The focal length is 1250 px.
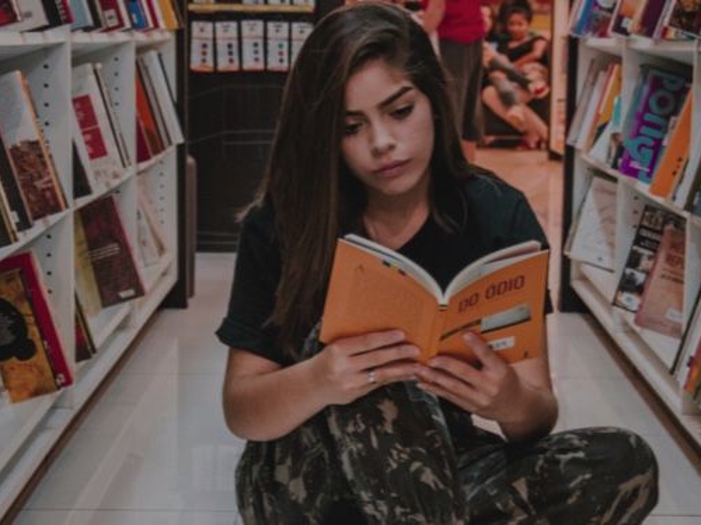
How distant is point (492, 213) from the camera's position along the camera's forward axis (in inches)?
67.3

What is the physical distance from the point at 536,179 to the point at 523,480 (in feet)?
21.4

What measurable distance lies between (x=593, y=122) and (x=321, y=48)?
7.67 feet

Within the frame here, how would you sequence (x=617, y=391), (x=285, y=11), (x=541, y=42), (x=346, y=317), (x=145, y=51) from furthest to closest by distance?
(x=541, y=42) > (x=285, y=11) > (x=145, y=51) > (x=617, y=391) > (x=346, y=317)

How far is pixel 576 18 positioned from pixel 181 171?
136 centimetres

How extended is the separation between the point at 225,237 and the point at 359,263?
378 cm

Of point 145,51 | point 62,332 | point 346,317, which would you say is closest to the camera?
point 346,317

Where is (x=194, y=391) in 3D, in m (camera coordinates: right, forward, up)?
(-0.39, 3.14, -0.32)

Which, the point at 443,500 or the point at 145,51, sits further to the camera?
the point at 145,51

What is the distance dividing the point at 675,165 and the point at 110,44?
1.48m

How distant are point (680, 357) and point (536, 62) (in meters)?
7.88

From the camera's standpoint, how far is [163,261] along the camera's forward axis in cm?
391

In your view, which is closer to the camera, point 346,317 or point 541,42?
point 346,317

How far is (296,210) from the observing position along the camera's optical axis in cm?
162

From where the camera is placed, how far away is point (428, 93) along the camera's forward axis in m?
1.59

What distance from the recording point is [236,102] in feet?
16.1

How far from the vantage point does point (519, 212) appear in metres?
1.72

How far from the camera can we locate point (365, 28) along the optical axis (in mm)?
1547

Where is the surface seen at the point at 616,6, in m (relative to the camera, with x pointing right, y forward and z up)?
(0.75, 3.48, 0.72)

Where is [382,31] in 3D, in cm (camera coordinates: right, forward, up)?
(4, 154, 29)

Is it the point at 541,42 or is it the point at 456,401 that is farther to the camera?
the point at 541,42

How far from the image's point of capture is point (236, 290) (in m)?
1.66

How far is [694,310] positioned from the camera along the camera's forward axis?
2.63 m
